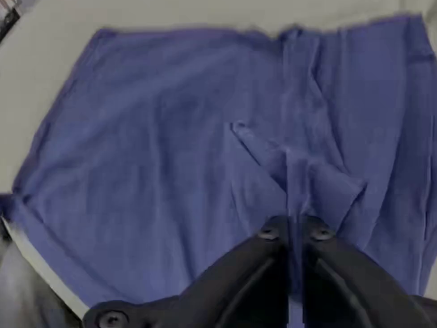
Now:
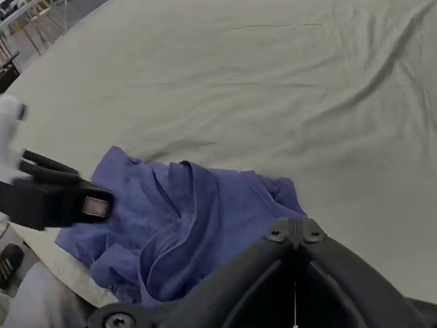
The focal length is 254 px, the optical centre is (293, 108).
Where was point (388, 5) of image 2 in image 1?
out of view
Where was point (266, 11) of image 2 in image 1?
out of view
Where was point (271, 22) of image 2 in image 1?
out of view
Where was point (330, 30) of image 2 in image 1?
out of view
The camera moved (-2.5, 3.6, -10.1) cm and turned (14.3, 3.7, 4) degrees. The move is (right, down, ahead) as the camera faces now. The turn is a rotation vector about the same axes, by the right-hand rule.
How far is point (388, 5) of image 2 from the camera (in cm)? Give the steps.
Same point in image 1: out of view, so can't triangulate
Depth ≈ 63.7 cm
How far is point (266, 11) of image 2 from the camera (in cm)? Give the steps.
Same point in image 1: out of view, so can't triangulate
Depth ≈ 65.6 cm
